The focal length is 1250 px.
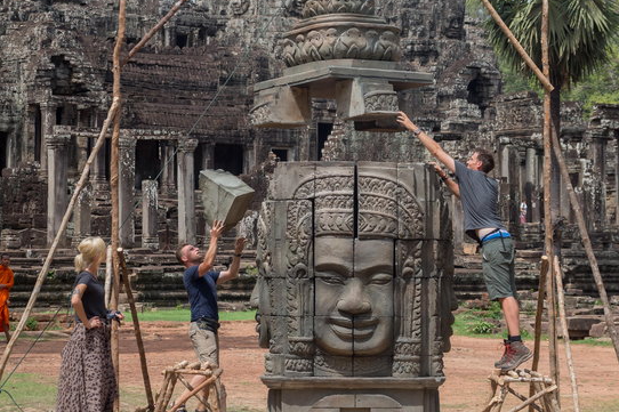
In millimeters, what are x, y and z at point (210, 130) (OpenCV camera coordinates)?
(-3510, -2684, 44461)

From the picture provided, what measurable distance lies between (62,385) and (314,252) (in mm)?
2068

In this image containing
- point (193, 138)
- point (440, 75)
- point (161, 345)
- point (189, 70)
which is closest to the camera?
point (161, 345)

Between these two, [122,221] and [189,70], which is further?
[189,70]

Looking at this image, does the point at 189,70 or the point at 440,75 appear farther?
the point at 440,75

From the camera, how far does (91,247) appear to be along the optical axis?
8995 mm

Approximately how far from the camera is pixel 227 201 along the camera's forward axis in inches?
396

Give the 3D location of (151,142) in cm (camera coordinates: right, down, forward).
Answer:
(-583, -236, 4624)

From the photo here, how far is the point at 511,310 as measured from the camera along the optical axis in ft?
31.4

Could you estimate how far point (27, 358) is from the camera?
15.9 metres

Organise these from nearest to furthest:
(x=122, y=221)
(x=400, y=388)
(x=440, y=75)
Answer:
(x=400, y=388) → (x=122, y=221) → (x=440, y=75)

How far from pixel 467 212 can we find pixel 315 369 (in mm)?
1721

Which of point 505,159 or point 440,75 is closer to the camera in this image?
point 505,159

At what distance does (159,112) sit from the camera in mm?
42390

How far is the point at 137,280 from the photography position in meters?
24.9

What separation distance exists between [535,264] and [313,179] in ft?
58.5

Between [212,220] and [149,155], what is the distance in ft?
119

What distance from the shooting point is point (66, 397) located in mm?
8793

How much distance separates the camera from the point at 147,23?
5039cm

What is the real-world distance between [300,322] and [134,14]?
4461 cm

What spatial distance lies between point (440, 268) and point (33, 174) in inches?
1095

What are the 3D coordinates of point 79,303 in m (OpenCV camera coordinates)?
(-1.61, 0.68, 8.86)

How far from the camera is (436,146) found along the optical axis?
387 inches
